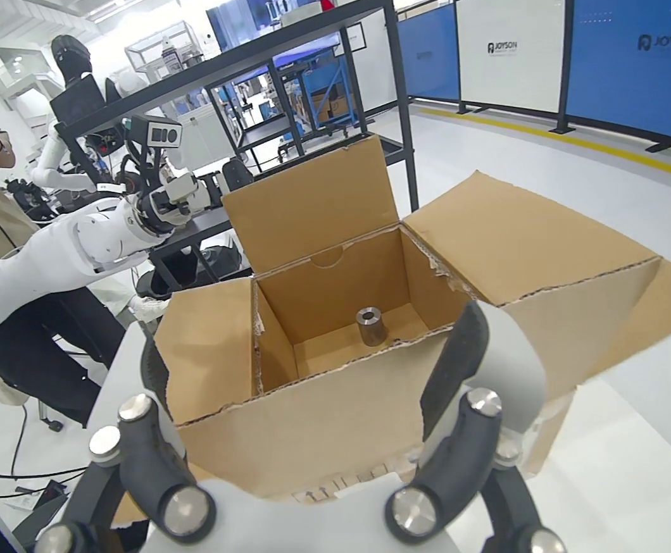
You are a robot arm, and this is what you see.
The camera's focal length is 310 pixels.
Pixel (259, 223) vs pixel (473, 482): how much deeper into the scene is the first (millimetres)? approx. 344 mm
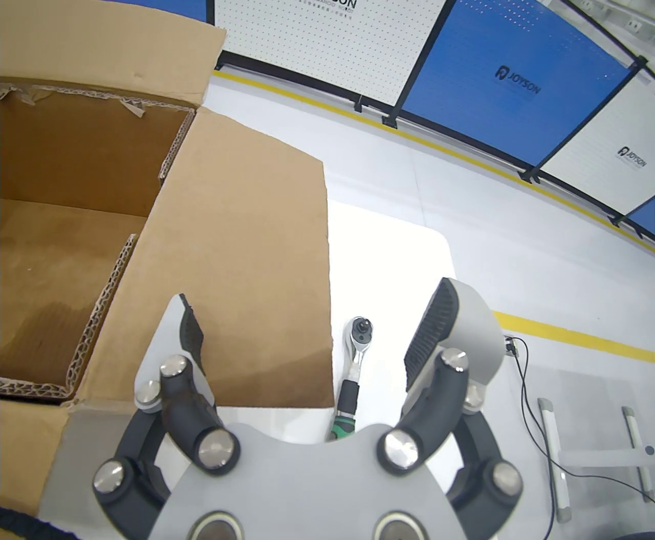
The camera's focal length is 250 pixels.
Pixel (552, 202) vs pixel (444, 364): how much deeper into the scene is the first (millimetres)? approx. 2085 mm
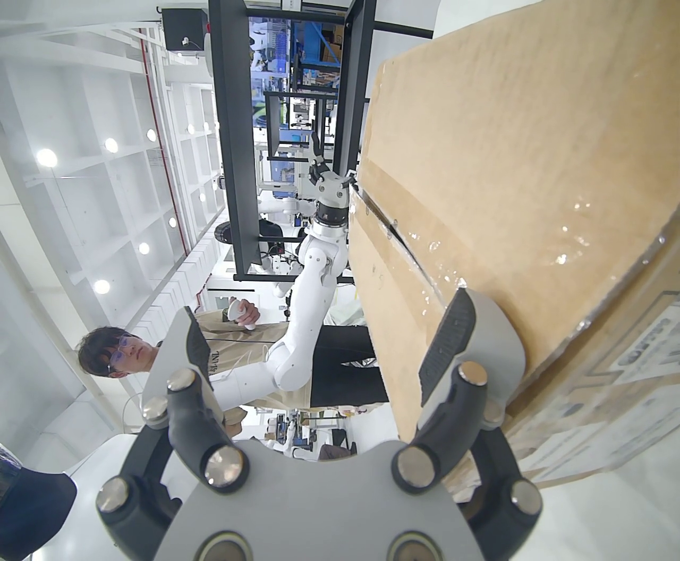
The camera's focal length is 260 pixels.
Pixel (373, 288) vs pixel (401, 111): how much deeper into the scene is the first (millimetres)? approx. 68 mm
